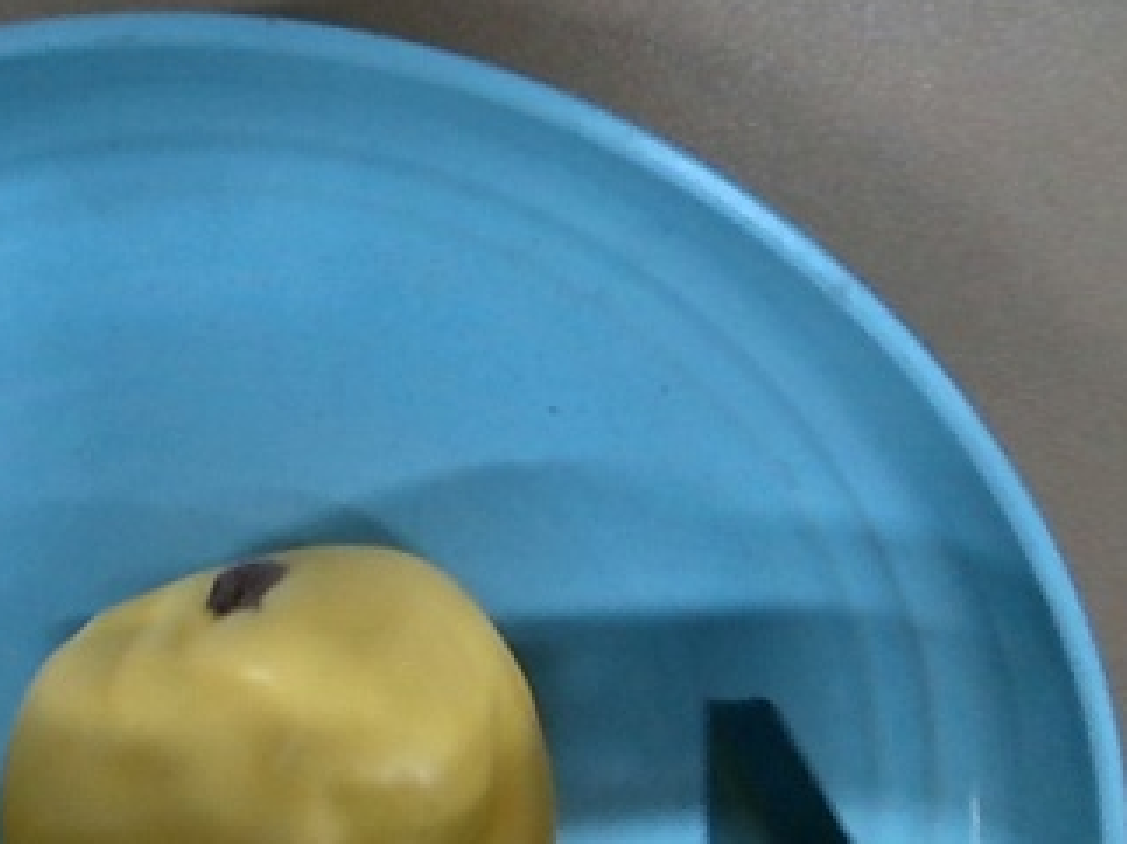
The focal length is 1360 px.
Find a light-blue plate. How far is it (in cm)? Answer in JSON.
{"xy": [1, 327], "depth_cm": 15.2}
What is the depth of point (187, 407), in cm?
15.4
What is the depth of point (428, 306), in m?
0.150
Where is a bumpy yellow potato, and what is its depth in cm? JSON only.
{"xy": [281, 831], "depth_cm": 12.0}
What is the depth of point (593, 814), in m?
0.163
